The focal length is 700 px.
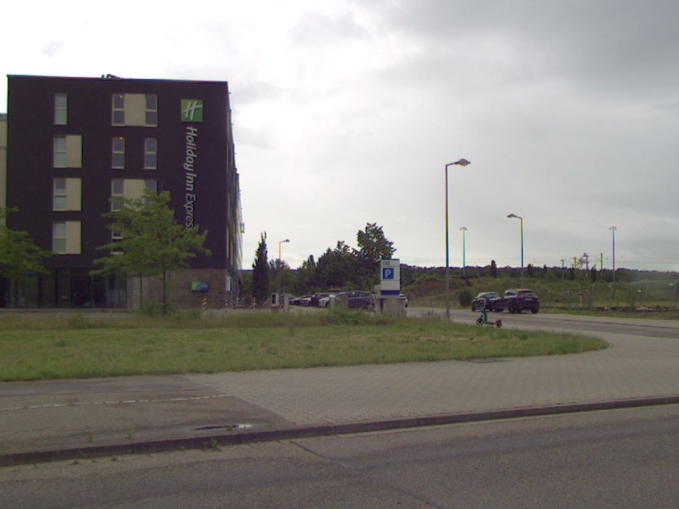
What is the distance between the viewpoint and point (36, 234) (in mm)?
49594

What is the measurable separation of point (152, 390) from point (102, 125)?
46183mm

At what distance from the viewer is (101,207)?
50257 millimetres

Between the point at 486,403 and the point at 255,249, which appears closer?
the point at 486,403

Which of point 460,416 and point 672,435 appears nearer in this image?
point 672,435

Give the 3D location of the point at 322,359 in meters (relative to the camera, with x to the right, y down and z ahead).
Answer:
(-0.30, 1.71, 11.77)

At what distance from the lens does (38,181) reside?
49795 mm

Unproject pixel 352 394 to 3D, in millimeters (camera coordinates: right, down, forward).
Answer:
(146, 1567, 8089)

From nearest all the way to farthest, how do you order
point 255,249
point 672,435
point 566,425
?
point 672,435, point 566,425, point 255,249

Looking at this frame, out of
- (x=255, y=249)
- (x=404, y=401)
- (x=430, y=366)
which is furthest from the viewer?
(x=255, y=249)

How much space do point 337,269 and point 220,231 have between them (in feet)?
45.2

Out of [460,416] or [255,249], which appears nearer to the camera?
[460,416]

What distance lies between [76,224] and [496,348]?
140ft

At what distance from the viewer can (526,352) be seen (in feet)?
42.3

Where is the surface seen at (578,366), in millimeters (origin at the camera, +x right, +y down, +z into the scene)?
(3732, 1683, 11064)

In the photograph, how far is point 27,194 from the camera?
163ft

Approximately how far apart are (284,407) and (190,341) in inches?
379

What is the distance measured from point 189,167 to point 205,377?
43178mm

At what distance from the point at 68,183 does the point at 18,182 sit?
3434mm

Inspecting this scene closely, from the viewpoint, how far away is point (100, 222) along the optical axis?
5013 centimetres

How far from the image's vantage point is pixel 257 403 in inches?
291

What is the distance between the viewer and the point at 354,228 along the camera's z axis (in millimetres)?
48811

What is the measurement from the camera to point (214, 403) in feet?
24.1
